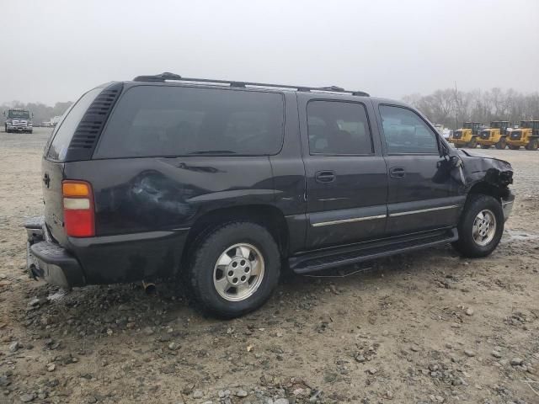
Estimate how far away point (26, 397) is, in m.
2.56
